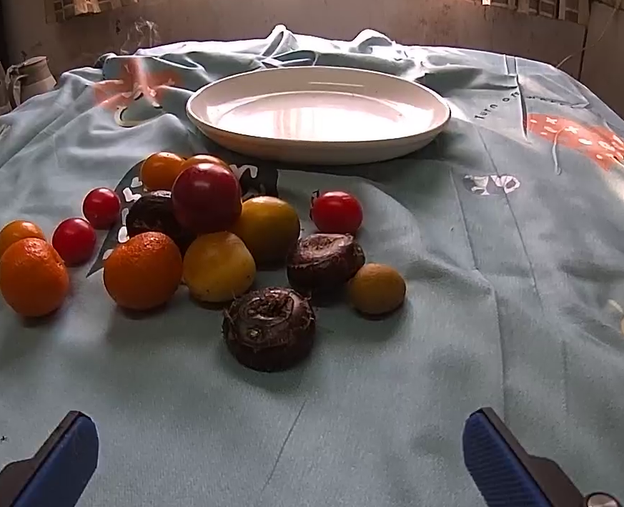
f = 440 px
For this image, determine the depth of the surface at 623,82. approx. 99.7 cm
Now determine: the surface at 385,187 or the surface at 544,255, which is farther from the camera? the surface at 385,187
depth of the surface at 241,11 relative to the surface at 52,176, how much more approx. 81.8 cm
Estimate how far from the lens the dark red plum at 206,196 is. approx. 22.1 cm
Check: the surface at 332,444 nearer than 6 cm to camera? (Y/N) N
The surface at 481,168 is how far from the camera? approx. 35.3 cm
Estimate the distance that separates the surface at 385,187 and the surface at 544,255. approx. 12.8 cm
